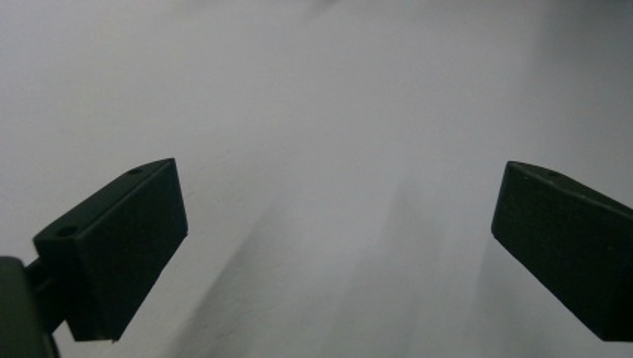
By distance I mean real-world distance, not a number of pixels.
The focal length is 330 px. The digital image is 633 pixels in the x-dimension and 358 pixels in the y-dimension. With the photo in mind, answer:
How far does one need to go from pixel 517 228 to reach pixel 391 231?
0.056 metres

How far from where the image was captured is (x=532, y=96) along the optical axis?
17.7 centimetres

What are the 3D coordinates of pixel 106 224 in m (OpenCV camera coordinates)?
(-0.041, 0.009, 0.063)

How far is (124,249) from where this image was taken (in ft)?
0.222

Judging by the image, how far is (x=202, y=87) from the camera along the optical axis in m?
0.181

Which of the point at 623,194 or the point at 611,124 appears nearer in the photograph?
the point at 623,194

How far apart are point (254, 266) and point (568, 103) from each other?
18.3cm

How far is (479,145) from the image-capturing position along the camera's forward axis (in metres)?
0.156

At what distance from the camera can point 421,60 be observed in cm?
19.5

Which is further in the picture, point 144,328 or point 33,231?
point 33,231

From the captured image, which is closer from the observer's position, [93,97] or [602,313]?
[602,313]

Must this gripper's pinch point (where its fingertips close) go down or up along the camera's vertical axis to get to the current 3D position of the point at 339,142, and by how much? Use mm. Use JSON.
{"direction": "up", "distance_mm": 20}

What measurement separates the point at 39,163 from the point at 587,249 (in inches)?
7.96

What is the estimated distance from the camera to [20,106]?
17.1 centimetres

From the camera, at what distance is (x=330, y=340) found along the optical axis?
0.350ft

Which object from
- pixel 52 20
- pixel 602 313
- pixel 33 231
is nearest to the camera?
pixel 602 313

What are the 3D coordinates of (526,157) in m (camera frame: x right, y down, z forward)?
(0.099, -0.010, 0.152)

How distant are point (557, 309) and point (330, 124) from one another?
118 mm

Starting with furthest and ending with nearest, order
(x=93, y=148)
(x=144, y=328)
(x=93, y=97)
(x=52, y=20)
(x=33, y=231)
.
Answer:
(x=52, y=20)
(x=93, y=97)
(x=93, y=148)
(x=33, y=231)
(x=144, y=328)

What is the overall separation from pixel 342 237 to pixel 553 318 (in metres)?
0.077

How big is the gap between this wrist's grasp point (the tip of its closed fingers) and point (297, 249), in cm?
3.3

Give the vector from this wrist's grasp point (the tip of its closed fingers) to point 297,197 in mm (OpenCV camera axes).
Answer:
(-18, 6, 27)

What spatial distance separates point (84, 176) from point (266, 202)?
85mm

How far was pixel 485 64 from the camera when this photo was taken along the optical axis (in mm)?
193

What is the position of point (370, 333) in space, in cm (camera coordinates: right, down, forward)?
(1.8, 5.2, 10.8)

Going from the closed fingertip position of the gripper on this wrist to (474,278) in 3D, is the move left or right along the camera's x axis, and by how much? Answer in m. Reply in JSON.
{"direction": "right", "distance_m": 0.048}

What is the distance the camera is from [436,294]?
0.115m
